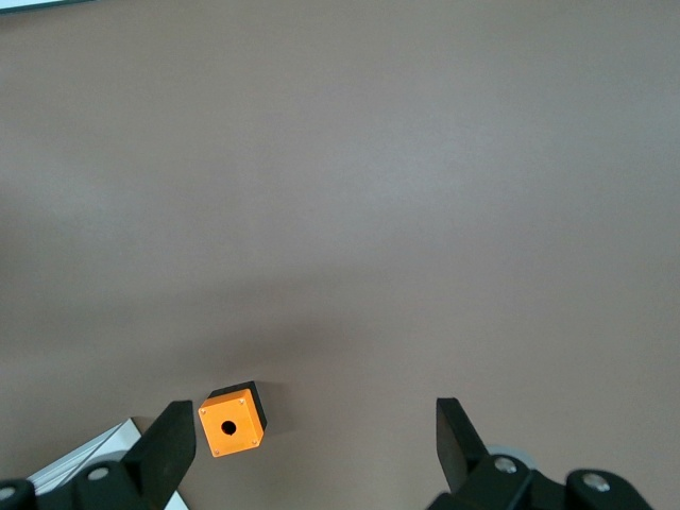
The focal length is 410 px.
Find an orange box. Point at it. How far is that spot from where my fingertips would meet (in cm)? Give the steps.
Where the fingertips would meet: at (315, 406), depth: about 16.4 cm
Orange box: at (232, 413), depth: about 59.2 cm
Forward = object depth - fingertip depth = 59.2 - 16.4 = 42.8 cm
Right of the fingertips: about -14.9 cm
Down from the fingertips: about 16.8 cm
Distance = sqrt(forward^2 + right^2 + down^2) = sqrt(42.8^2 + (-14.9)^2 + 16.8^2) = 48.3 cm
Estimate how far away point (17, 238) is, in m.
0.635
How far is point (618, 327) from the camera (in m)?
0.631
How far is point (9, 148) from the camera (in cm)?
62.0
